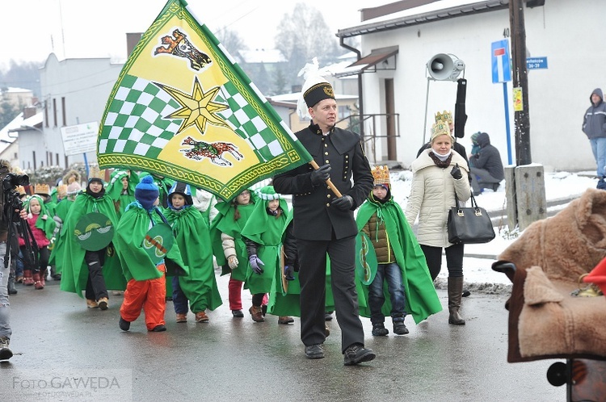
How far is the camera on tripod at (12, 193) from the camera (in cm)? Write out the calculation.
Edge pixels: (13, 173), (13, 210)
Actual size ≈ 31.3 cm
Apparent size = 210 - 173 = 37 px
Focal length ≈ 1000 px
Distance from the camera = focal length * actual size / apparent size = 1000 * 31.3 / 37 = 845.9 cm
